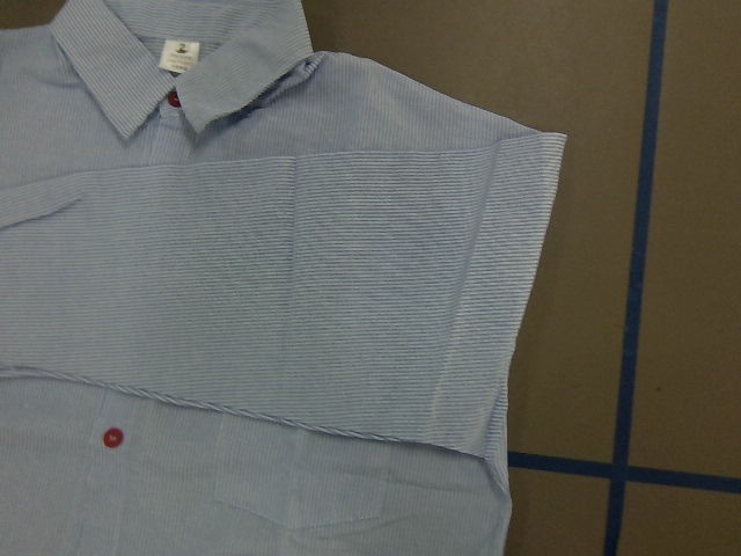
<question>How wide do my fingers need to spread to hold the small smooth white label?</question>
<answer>~2.6 centimeters</answer>
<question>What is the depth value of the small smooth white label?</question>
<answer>~38.6 centimeters</answer>
